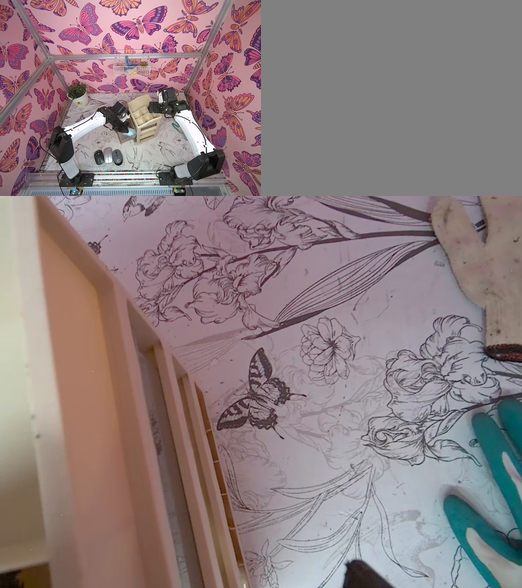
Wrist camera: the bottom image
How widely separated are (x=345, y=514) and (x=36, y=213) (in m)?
0.33

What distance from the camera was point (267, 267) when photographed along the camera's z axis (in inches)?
14.99

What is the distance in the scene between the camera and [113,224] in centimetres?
39.2

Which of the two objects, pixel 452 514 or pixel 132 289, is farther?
pixel 132 289

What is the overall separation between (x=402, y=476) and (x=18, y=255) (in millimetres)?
342

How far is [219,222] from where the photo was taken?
391mm

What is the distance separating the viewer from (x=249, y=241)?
1.267 feet

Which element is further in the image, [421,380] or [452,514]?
[421,380]

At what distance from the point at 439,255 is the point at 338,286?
9.5 centimetres

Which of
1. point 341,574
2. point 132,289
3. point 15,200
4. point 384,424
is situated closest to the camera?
point 15,200

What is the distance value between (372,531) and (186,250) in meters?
0.33

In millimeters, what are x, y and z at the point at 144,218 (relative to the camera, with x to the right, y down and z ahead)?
(-146, -202, 393)

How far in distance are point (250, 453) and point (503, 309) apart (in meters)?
0.26

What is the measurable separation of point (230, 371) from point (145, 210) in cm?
22.2

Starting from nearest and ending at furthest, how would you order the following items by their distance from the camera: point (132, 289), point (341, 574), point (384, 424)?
1. point (341, 574)
2. point (384, 424)
3. point (132, 289)

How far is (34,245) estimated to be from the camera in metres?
0.07

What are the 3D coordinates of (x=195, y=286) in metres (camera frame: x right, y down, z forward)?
(-0.077, -0.114, 0.377)

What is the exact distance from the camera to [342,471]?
0.34m

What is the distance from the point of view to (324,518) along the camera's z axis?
33.6 cm

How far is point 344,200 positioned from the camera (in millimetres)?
394

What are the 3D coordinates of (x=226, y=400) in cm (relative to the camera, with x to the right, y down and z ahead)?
(-4.0, 0.7, 35.4)

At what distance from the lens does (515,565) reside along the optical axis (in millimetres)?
317
